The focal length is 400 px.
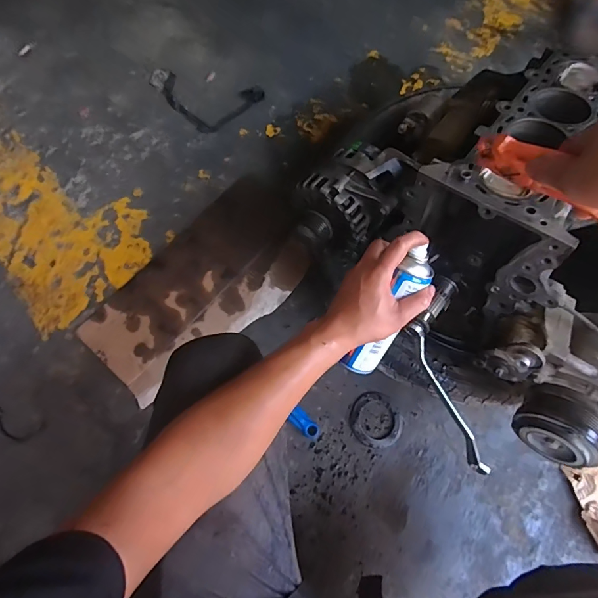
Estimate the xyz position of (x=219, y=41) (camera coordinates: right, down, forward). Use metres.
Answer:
(-0.208, -0.677, 1.060)

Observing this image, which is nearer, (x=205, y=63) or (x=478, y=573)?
(x=478, y=573)

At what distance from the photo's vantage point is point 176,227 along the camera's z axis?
88.4cm

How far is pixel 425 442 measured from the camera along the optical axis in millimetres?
755

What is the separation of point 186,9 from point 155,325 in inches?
37.20

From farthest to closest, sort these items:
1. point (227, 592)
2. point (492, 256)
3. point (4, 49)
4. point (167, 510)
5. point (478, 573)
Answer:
1. point (4, 49)
2. point (478, 573)
3. point (492, 256)
4. point (227, 592)
5. point (167, 510)

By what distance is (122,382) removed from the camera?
775 mm

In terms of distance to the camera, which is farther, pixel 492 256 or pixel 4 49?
pixel 4 49

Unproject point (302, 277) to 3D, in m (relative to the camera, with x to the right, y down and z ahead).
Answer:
(0.007, -0.044, 0.829)

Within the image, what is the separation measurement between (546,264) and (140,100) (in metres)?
0.944

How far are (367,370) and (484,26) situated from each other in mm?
1045

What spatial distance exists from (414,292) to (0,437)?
30.93 inches

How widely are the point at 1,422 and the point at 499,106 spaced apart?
98.3 centimetres

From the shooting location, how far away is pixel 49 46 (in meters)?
0.976

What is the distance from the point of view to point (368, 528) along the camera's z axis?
27.99 inches

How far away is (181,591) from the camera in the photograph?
1.291 feet

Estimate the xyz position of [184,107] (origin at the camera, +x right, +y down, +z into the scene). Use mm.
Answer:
(-269, -452, 950)

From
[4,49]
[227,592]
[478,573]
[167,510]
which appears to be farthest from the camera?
[4,49]

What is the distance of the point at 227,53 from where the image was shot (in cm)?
105.1

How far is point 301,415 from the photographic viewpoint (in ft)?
2.476

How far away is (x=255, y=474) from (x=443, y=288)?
15.28 inches

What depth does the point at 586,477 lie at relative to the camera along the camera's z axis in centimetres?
73.0

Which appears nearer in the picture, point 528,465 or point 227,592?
point 227,592
